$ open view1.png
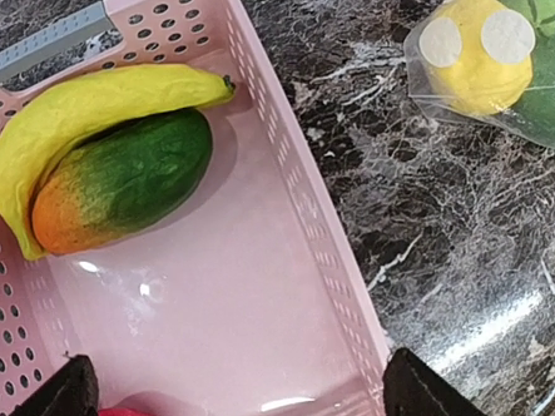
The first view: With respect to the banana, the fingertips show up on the right side of the frame.
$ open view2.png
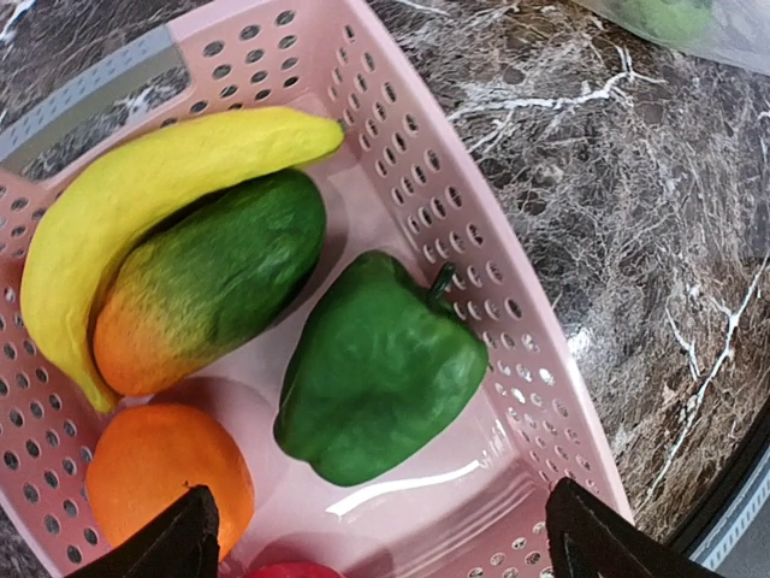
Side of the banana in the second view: left.
